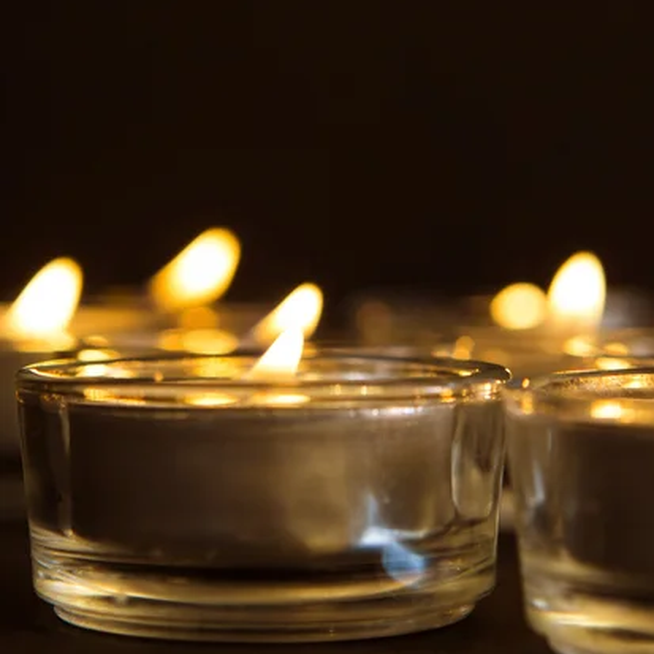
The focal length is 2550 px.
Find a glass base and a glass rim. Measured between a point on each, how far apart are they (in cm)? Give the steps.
Glass base: pixel (252, 600), depth ≈ 26.7 cm
Glass rim: pixel (249, 388), depth ≈ 27.4 cm
Offset in the image plane ≈ 2.2 cm
Depth offset = 27.4 - 26.7 = 0.7 cm
Total distance = sqrt(offset in the image plane^2 + depth offset^2) = sqrt(2.2^2 + 0.7^2) = 2.3 cm
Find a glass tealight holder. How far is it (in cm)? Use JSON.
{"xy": [260, 496], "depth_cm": 26.8}
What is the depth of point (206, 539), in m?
0.268
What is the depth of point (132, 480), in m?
0.270
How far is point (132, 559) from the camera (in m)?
0.270
